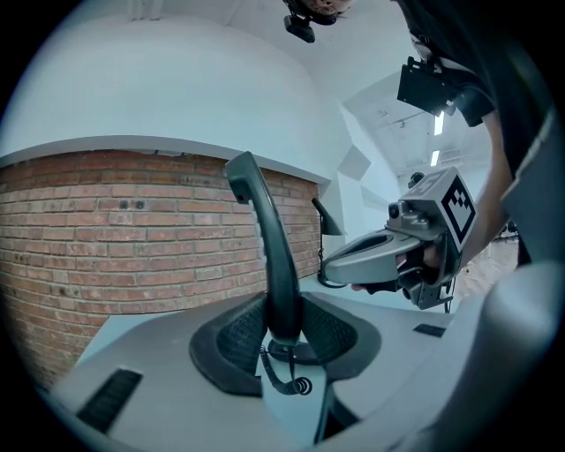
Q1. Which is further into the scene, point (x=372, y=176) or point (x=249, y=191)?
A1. point (x=372, y=176)

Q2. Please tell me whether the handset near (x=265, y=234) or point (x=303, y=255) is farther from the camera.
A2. point (x=303, y=255)

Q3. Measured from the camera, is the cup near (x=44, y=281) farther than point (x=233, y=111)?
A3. not in view

